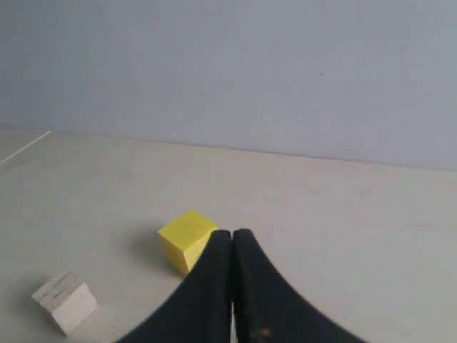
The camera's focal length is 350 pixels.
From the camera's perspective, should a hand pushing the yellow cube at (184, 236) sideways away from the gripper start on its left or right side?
right
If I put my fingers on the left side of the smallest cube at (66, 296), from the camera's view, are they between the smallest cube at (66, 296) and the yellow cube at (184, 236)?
no
